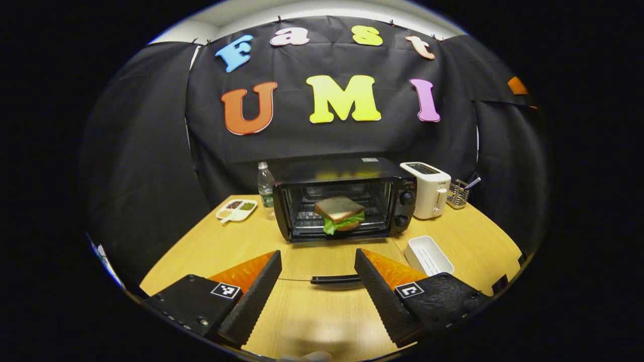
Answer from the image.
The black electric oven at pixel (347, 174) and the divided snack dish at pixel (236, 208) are 44.1 centimeters apart.
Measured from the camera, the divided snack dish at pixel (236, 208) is 54.4 centimeters away.
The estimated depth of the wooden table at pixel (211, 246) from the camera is 36.3 centimeters.
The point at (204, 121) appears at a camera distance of 61.4 centimeters.
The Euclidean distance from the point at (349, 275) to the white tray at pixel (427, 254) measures 19.8 centimeters.
